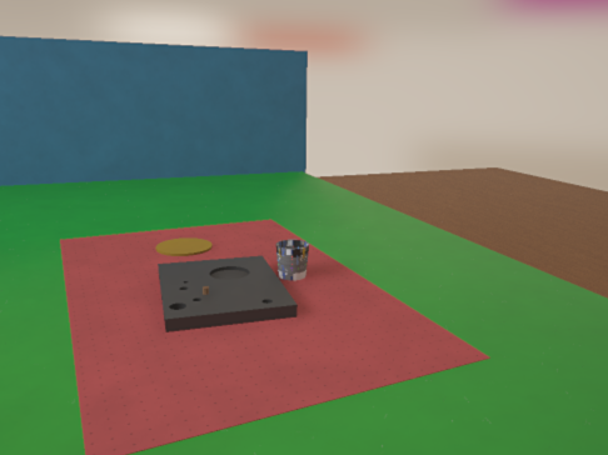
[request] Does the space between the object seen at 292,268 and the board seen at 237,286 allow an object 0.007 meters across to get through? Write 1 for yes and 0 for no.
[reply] 1
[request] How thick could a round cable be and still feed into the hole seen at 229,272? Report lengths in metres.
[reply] 0.053 meters
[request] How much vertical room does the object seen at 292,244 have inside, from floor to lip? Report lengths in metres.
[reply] 0.043 meters
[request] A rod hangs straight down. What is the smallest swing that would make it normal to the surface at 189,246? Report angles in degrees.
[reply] 1 degree
